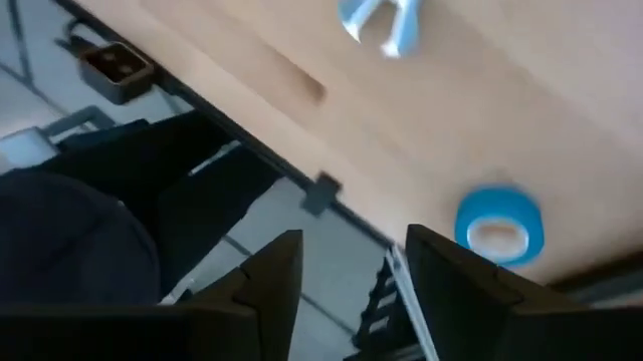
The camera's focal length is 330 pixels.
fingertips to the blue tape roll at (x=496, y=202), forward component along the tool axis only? 12.8 cm.
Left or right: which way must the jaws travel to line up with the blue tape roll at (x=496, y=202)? Right.
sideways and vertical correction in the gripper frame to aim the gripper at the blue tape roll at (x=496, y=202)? Right by 12.0 cm and down by 4.3 cm.
